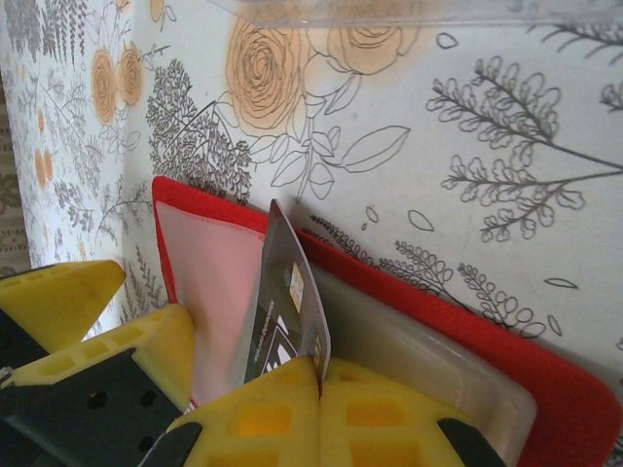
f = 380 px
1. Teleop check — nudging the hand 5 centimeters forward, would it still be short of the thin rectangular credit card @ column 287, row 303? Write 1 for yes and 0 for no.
0
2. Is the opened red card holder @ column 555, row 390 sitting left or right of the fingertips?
right
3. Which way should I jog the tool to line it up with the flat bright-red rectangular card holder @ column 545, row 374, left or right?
right
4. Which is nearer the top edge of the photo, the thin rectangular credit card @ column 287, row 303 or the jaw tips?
the thin rectangular credit card @ column 287, row 303
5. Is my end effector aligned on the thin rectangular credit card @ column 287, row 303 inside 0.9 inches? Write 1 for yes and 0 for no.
1
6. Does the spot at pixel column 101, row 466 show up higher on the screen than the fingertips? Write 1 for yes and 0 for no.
0
